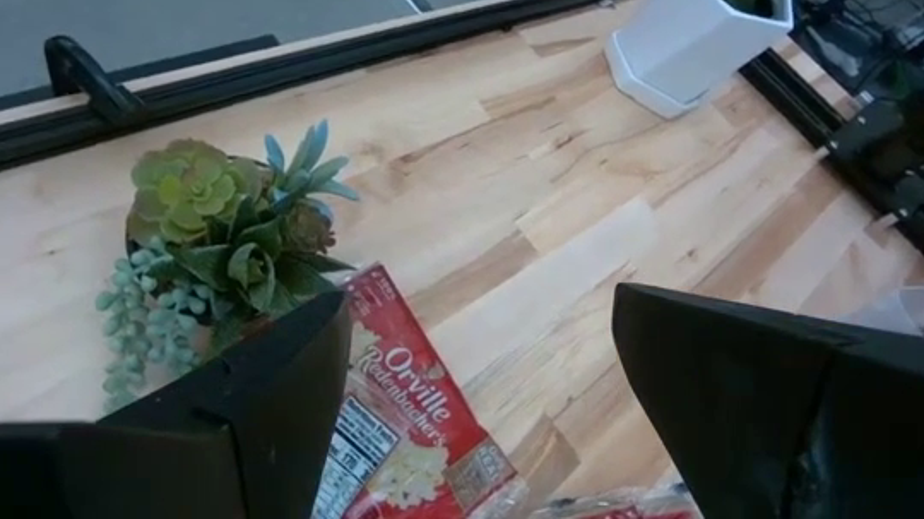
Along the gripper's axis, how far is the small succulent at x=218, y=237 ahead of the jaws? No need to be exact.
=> 165 millimeters.
